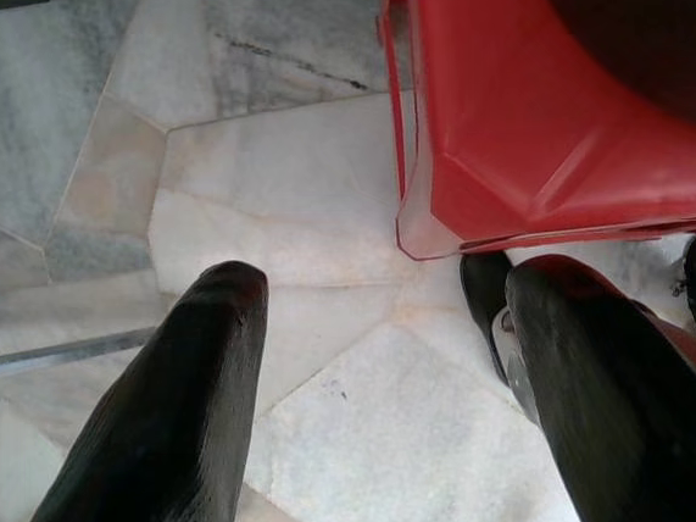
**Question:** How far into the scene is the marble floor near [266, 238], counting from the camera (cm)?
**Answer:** ~64.1 cm

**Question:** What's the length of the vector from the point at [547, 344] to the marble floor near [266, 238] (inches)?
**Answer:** ~22.6 in

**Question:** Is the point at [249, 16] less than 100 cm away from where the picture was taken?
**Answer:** yep

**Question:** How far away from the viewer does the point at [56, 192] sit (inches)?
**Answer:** ~26.6 in

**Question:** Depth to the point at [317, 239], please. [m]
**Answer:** ~0.632 m

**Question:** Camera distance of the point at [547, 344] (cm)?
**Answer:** ~8.6 cm

